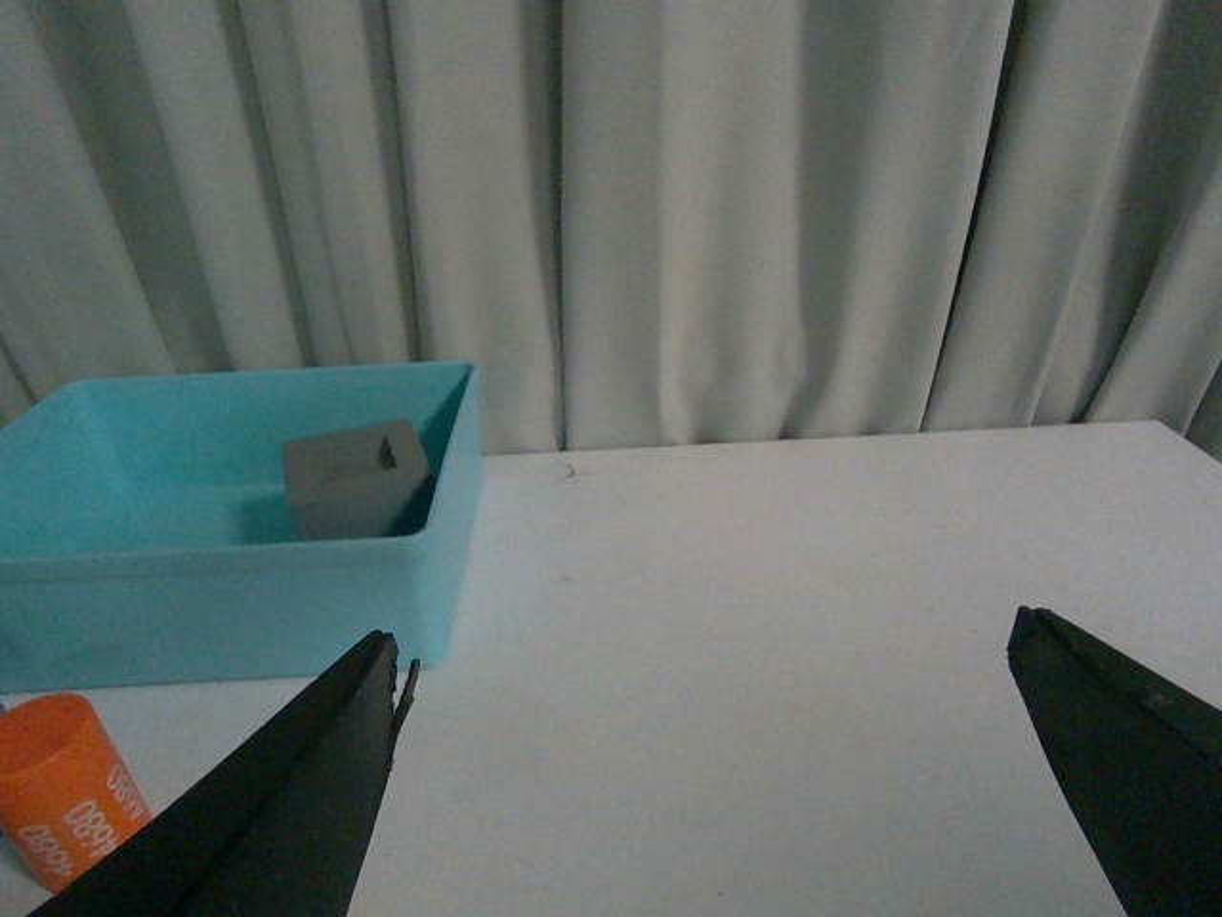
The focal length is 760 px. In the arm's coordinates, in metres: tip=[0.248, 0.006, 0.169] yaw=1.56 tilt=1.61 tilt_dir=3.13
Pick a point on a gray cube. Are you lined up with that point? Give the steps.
Gray cube: pixel (358, 482)
Going straight down, the gripper lands: below the image
Gap right in the image: about -0.174 m
Gap up in the image: about 0.340 m
Image right, in the arm's axes = (cos(yaw), sin(yaw)) = (cos(1.56), sin(1.56)) = (0.011, 1.000)
Image up, in the arm's axes = (-sin(yaw), cos(yaw)) = (-1.000, 0.011)
Move = gap right * image right + gap up * image up = -0.174 * (0.011, 1.000) + 0.340 * (-1.000, 0.011) = (-0.342, -0.170) m
New position = tip + move = (0.248, 0.006) + (-0.342, -0.170) = (-0.094, -0.164) m
Distance to move = sqrt((-0.342)^2 + (-0.170)^2) = 0.382 m
Lined up (within 0.02 m)? 0.382 >= 0.02, so no
